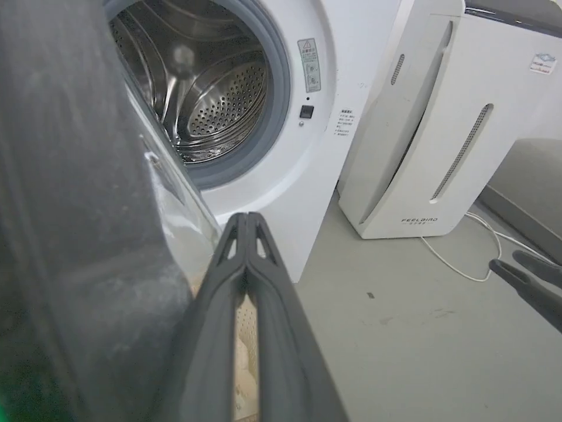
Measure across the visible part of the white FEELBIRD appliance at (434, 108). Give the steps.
Real size ≈ 40.2 cm
Edge pixels: (382, 86), (512, 143)
Size in the image = √((512 − 382)² + (143 − 86)²) = 142 px
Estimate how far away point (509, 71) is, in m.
0.645
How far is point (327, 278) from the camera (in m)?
0.825
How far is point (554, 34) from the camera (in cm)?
60.3
